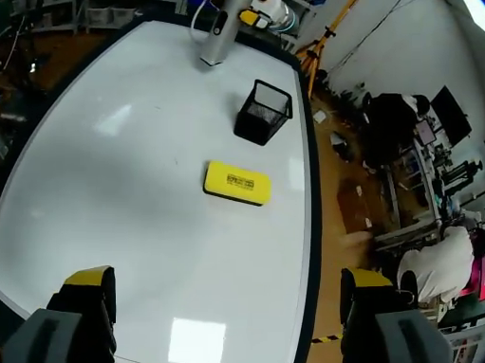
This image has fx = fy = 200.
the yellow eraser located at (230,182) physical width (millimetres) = 53
